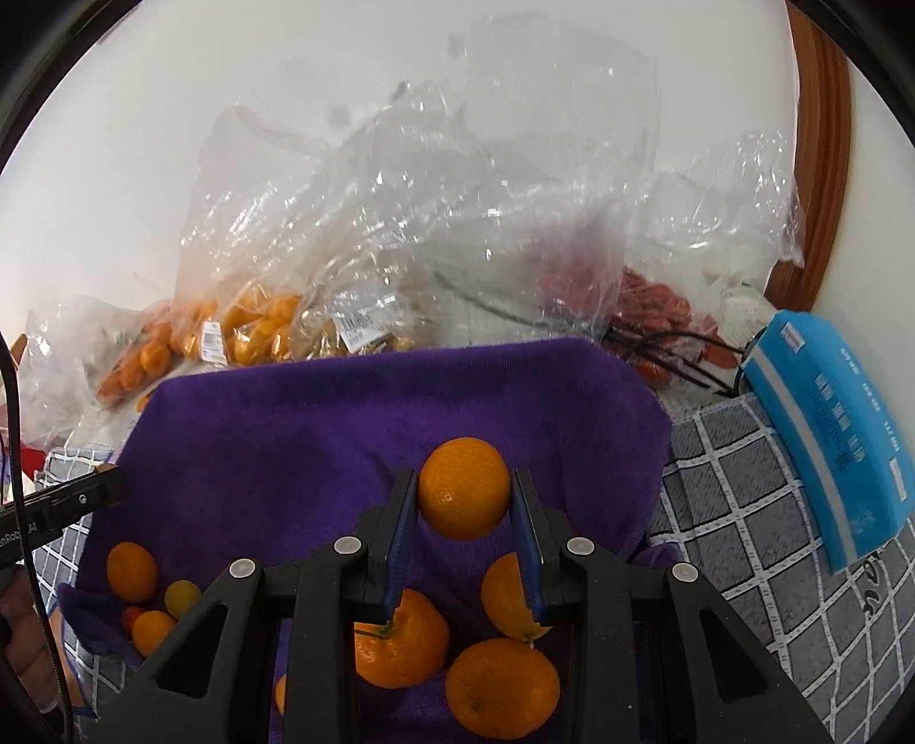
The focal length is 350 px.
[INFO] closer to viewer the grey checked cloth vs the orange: the orange
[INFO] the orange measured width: 0.029 meters
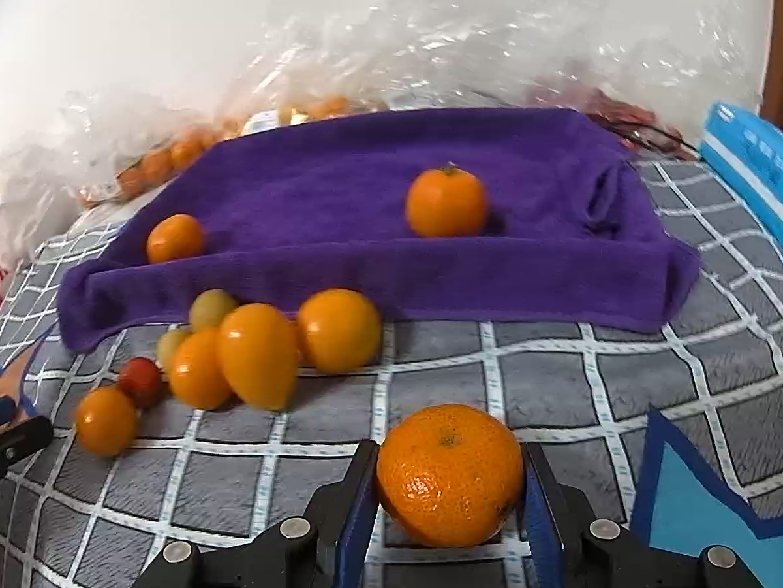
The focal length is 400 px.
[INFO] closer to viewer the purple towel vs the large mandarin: the large mandarin
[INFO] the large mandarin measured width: 0.039 meters
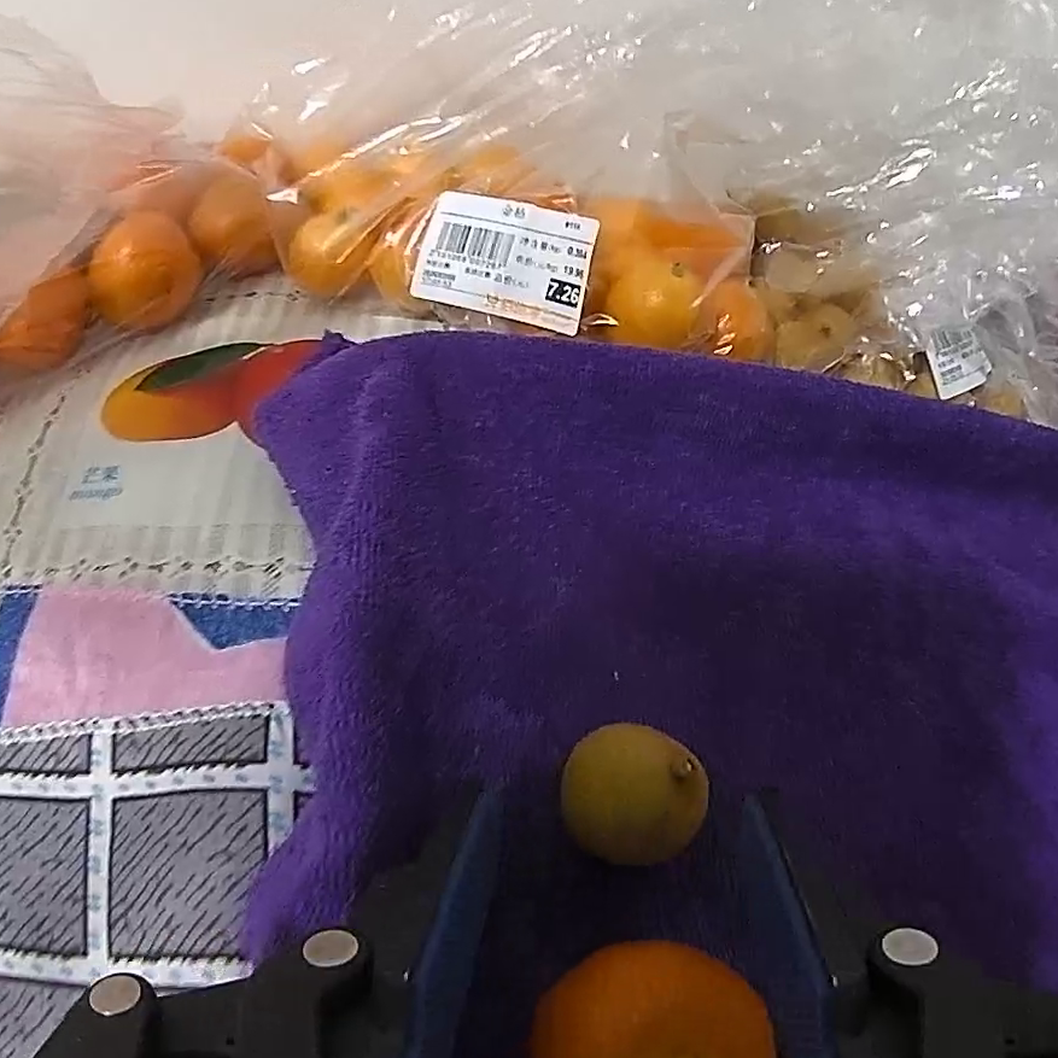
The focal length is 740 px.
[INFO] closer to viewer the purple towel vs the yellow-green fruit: the yellow-green fruit
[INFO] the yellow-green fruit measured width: 0.026 meters
